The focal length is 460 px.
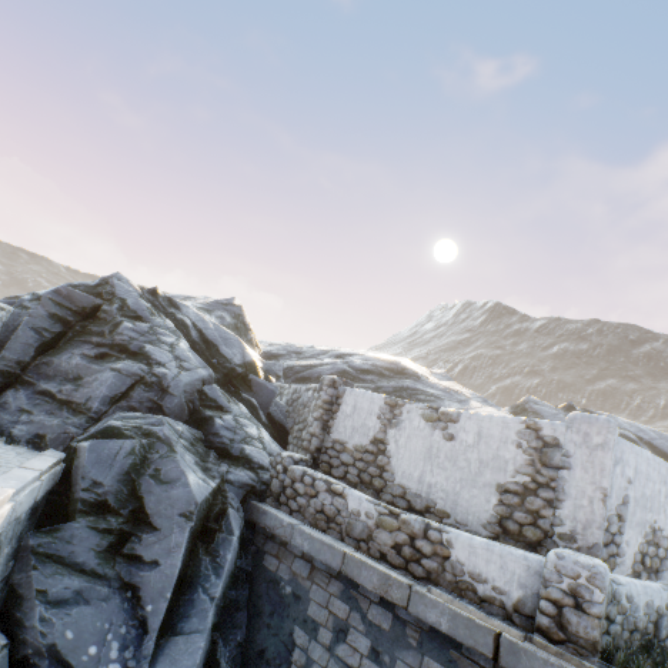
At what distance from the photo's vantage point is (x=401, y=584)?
7.05 m

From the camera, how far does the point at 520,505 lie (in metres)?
7.44

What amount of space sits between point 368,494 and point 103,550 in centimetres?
510

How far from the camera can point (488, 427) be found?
8255 millimetres

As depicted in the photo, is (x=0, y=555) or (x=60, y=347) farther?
(x=60, y=347)

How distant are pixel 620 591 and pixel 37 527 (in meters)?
9.75

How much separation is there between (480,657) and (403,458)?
373 centimetres

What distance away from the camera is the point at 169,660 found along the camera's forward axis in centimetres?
773

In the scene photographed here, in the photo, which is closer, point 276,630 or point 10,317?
point 276,630

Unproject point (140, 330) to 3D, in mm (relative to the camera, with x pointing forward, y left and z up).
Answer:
(11834, 4917, 41)

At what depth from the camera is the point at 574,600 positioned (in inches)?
222

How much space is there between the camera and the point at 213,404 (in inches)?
457

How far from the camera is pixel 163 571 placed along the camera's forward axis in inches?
329

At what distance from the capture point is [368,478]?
9743 mm

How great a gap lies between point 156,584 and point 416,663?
185 inches

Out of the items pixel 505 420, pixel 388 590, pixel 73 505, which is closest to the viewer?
pixel 388 590

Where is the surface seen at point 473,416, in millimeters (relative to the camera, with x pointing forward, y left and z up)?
(8561, -2653, -1593)

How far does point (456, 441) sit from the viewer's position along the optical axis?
863 cm

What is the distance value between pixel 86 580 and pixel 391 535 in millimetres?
5324

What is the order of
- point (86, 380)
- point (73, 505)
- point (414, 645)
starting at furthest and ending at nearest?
point (86, 380), point (73, 505), point (414, 645)

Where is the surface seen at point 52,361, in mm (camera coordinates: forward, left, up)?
(11618, 7007, -744)

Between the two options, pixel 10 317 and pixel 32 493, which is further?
pixel 10 317

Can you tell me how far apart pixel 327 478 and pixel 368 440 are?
4.25ft
